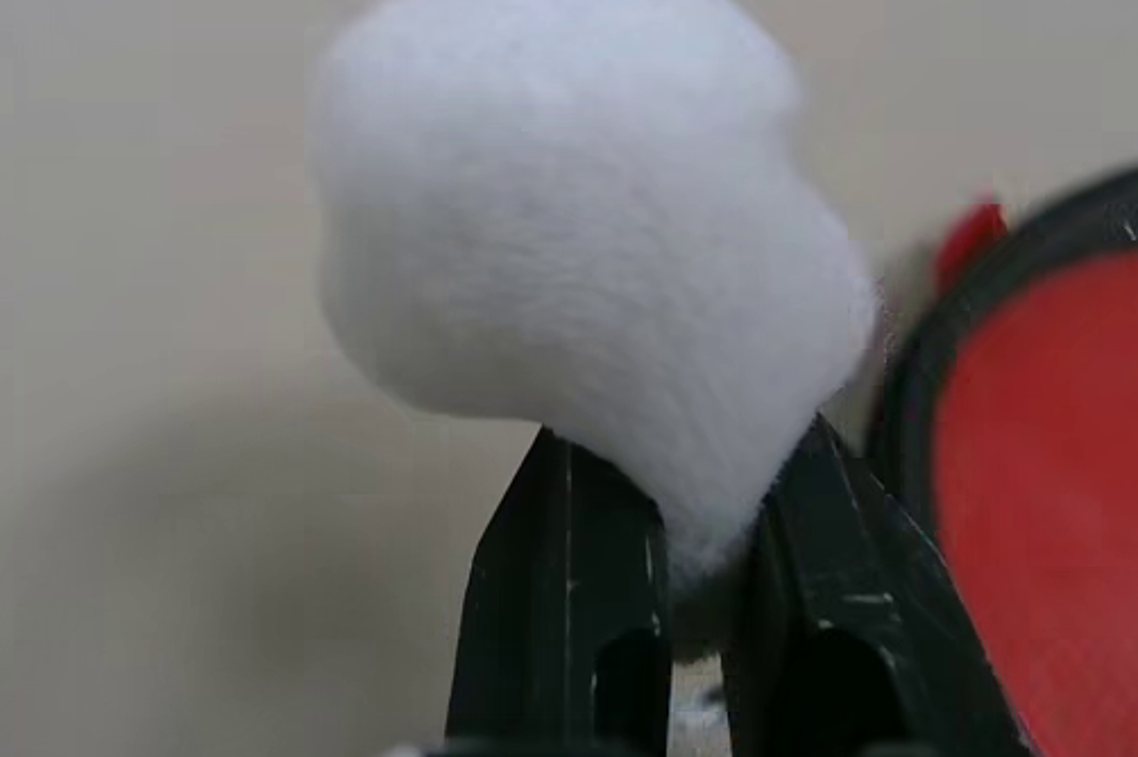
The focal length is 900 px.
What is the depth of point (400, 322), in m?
0.068
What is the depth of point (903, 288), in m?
0.184
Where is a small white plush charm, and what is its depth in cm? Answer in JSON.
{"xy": [581, 239], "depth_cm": 6.3}
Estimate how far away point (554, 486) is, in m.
0.067
